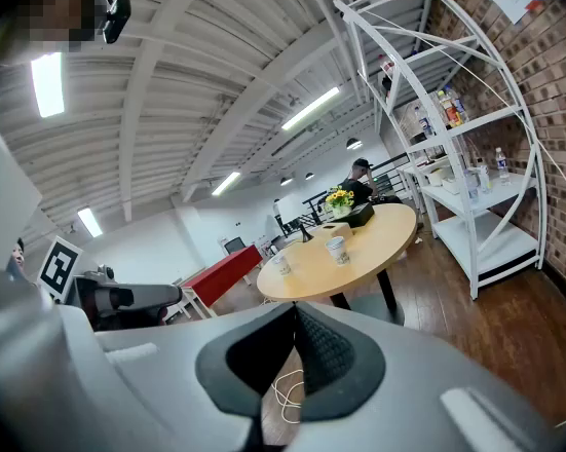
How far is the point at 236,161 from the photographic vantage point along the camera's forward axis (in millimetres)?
4194

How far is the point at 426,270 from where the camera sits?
37.10 inches

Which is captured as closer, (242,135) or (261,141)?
(242,135)

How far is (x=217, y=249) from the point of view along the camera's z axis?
4.352 m

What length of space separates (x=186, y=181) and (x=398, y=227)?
4117 mm

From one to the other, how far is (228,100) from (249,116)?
0.423m

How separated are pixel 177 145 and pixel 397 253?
3.309 m

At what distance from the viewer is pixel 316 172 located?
14.952ft

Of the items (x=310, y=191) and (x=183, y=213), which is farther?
(x=310, y=191)

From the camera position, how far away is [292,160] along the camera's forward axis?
4.785 metres

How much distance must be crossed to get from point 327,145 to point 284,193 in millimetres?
1992

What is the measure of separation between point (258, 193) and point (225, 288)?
4.150 metres

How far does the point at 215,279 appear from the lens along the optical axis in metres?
1.678

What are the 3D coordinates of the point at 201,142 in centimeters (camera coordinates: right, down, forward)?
(-156.2, -157.9, 265.5)

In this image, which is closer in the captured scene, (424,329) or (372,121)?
(424,329)

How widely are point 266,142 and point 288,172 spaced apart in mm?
1234

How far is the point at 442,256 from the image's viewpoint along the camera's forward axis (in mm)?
939

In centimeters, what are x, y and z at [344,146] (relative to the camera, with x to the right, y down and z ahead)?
(177.8, -237.4, 413.1)

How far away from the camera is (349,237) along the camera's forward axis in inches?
28.70

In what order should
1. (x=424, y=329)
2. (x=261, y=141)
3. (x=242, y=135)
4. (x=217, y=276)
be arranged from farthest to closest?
(x=261, y=141) → (x=242, y=135) → (x=217, y=276) → (x=424, y=329)

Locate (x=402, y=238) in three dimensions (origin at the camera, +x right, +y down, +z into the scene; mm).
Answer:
(419, 44, 462)

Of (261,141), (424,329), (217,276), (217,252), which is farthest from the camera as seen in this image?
(217,252)

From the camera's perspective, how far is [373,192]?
66.06 inches
